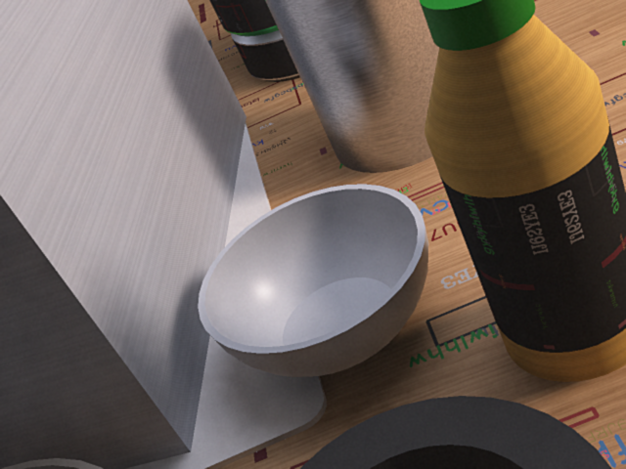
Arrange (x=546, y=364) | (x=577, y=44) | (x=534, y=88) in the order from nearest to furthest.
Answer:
(x=534, y=88) → (x=546, y=364) → (x=577, y=44)

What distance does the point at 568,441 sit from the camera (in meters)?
0.261

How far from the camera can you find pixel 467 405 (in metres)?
0.286

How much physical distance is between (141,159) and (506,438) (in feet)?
0.650

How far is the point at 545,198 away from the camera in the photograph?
0.261m

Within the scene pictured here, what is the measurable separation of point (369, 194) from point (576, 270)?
11.6 centimetres

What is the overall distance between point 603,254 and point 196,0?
570mm

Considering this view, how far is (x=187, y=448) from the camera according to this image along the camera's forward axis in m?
0.348

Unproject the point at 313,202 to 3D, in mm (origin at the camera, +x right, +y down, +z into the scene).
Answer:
(0, -14, 387)

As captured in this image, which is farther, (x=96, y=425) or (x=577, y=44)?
(x=577, y=44)

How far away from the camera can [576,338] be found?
294 mm

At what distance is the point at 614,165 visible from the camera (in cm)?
27.2

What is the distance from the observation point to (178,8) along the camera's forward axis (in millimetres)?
492

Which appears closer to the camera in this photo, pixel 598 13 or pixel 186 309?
pixel 186 309

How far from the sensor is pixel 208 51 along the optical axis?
522 millimetres

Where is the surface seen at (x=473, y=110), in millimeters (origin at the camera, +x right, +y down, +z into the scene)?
(45, -35, 254)

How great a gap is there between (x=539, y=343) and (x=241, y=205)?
0.216 metres
